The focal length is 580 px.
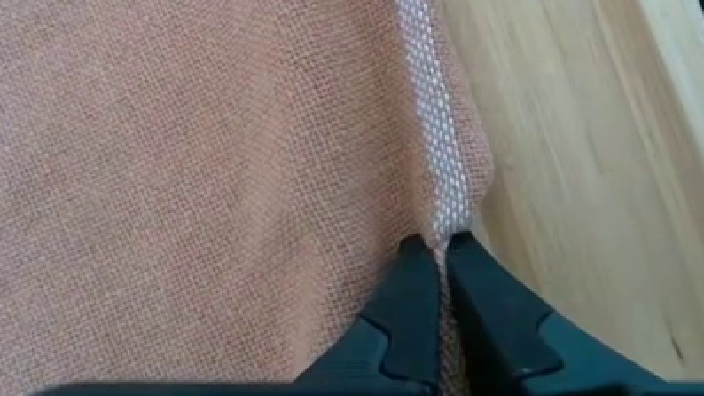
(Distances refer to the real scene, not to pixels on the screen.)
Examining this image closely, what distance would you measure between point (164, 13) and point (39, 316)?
7.2 cm

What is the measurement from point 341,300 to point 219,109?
1.92 inches

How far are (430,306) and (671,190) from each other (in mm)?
63

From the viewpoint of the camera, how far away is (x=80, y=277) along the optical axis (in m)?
0.13

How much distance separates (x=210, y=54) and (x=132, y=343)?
64mm

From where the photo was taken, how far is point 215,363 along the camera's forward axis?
4.80 inches

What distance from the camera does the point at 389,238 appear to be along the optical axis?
0.372 ft

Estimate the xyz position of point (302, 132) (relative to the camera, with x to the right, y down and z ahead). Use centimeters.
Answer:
(-1.0, -1.4, 11.8)

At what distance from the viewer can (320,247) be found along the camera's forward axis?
0.12m

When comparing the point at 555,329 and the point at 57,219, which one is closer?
the point at 555,329

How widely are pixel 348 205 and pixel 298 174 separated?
0.01 m

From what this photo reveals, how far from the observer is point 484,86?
11.5 cm

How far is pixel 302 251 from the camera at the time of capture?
11.7 centimetres

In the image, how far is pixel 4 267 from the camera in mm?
130

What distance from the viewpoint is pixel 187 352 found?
12.3 centimetres

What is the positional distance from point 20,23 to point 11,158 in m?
0.03

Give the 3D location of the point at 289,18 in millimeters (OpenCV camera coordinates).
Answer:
(-13, -38, 120)

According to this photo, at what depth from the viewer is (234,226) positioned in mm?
123

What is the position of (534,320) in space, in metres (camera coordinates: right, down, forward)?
(0.023, 0.015, 0.071)

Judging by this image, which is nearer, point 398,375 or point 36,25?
point 398,375
